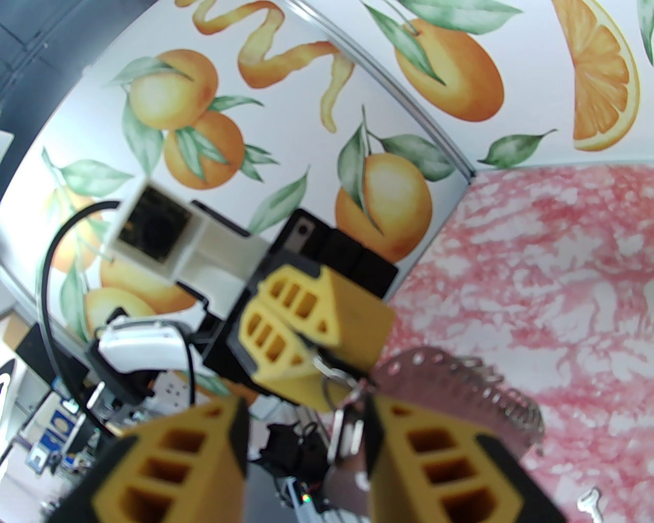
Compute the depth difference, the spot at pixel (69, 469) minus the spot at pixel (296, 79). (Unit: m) 1.495
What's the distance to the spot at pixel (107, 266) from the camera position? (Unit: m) 0.695
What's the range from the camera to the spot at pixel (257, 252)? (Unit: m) 0.188
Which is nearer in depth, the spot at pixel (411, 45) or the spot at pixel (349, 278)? spot at pixel (349, 278)
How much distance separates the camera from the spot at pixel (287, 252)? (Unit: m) 0.150
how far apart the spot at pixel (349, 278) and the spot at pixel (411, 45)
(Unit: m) 0.660
